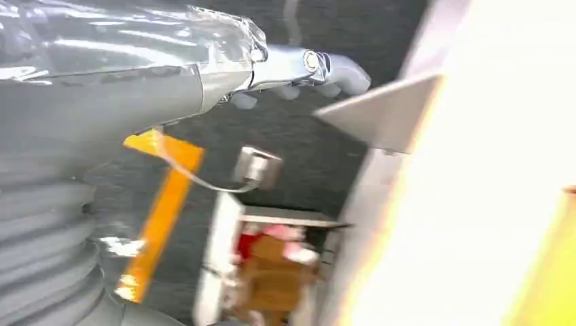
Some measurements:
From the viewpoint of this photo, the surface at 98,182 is 66.6 centimetres away.
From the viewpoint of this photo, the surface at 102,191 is 67.4 centimetres away.
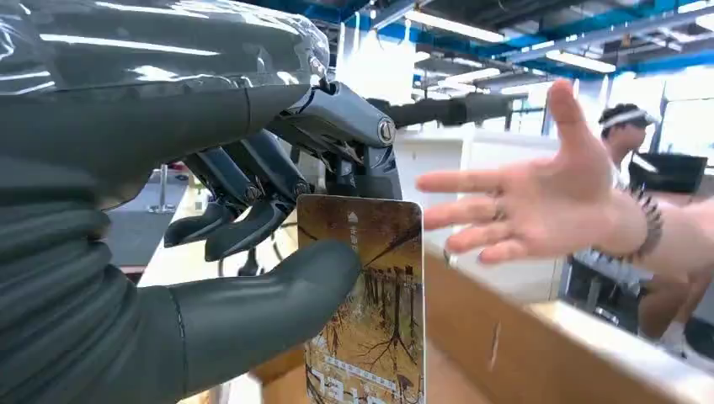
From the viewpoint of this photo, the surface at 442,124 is 52.5 centimetres away.
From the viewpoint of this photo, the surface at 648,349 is 43.6 centimetres away.
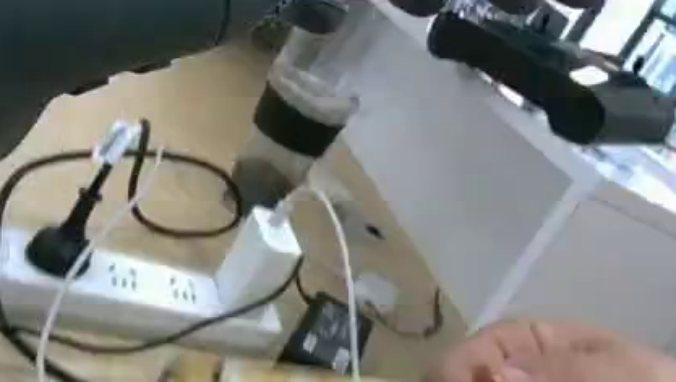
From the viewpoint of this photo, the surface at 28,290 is 44.2 centimetres away.
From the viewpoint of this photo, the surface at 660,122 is 52.4 centimetres away.
